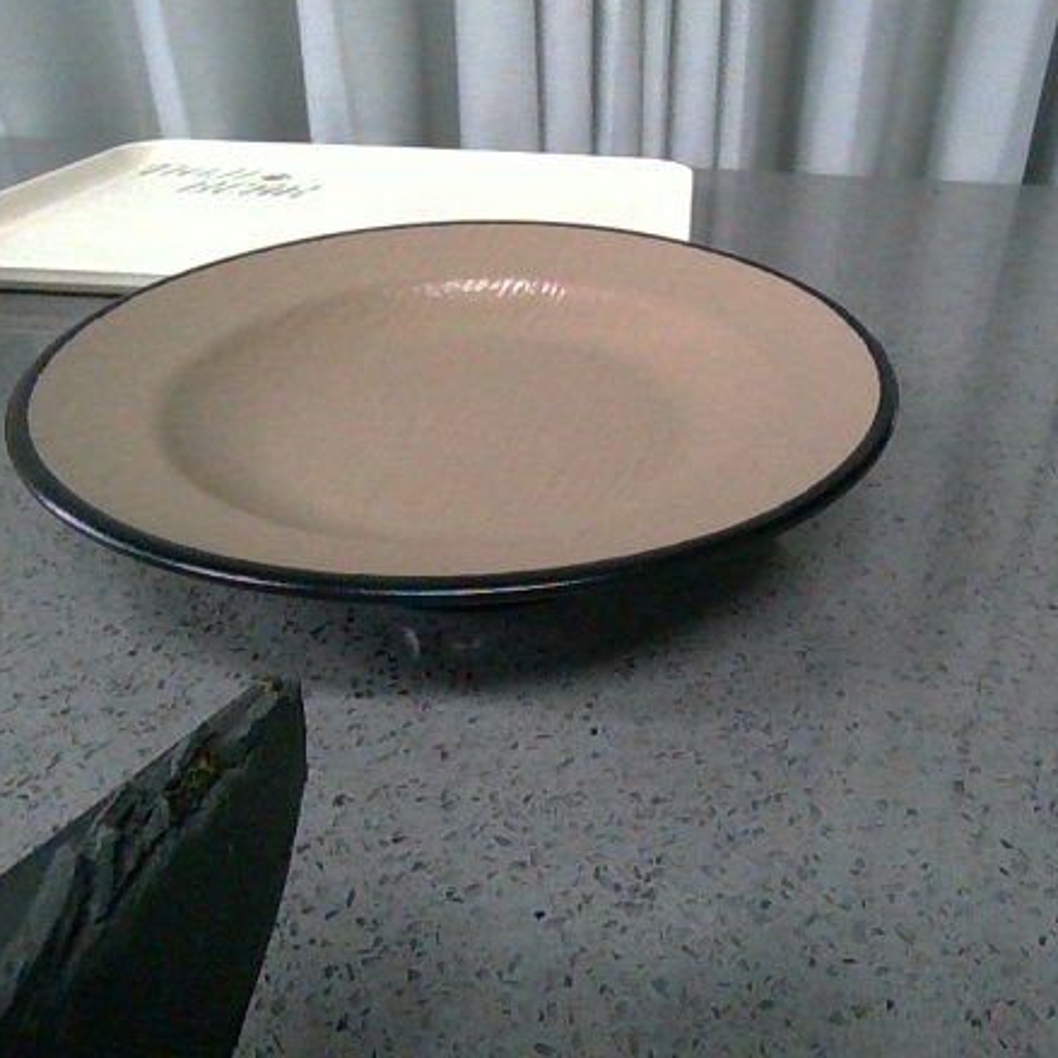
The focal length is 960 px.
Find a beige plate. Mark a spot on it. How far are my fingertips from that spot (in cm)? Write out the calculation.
Where the fingertips would meet: pixel (671, 707), depth ~ 10.0 cm
Beige plate: pixel (447, 413), depth ~ 29.4 cm
Forward = object depth - fingertip depth = 29.4 - 10.0 = 19.4 cm
Right of the fingertips ~ -5.3 cm
Down from the fingertips ~ -4.6 cm
Straight-line distance = sqrt(forward**2 + right**2 + down**2) = sqrt(19.4**2 + (-5.3)**2 + (-4.6)**2) = 20.6 cm
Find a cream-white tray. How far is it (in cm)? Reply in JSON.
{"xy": [143, 213], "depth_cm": 55.5}
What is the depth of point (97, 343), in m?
0.260
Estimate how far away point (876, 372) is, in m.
0.247
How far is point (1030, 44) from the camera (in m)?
0.615
